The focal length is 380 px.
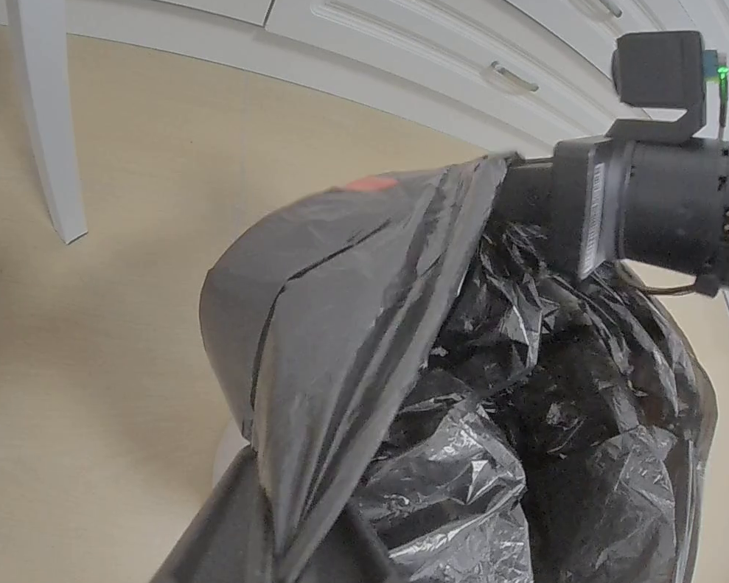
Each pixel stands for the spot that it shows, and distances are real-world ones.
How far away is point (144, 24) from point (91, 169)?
0.244m

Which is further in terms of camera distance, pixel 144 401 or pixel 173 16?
pixel 173 16

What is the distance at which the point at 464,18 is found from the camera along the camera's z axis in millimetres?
464

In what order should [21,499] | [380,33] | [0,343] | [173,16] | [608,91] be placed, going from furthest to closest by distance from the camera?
[608,91] → [380,33] → [173,16] → [0,343] → [21,499]

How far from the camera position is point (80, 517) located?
224mm

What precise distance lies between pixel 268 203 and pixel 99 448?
12.35 inches

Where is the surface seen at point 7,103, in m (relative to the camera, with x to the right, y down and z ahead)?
(-0.408, -0.217, 0.285)

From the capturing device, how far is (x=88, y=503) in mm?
232

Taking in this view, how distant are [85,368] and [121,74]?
1.267ft

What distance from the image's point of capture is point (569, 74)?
0.573m

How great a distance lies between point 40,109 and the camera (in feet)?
0.509

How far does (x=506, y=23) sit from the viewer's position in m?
0.475

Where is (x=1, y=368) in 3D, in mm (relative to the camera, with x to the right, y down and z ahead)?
(-292, 74, 223)

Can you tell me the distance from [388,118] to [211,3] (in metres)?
0.346

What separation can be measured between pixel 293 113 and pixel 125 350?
40.2cm

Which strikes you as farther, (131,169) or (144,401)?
(131,169)

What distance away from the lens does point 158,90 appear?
0.407 m

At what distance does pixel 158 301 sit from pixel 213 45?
0.386 m

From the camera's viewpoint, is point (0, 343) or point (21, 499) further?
point (0, 343)

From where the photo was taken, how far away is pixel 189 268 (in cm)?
35.0

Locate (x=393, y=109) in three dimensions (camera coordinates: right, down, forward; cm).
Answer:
(6.1, -31.2, 62.7)

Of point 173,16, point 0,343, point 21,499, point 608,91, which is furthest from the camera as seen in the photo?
point 608,91

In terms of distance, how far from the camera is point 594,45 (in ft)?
1.657
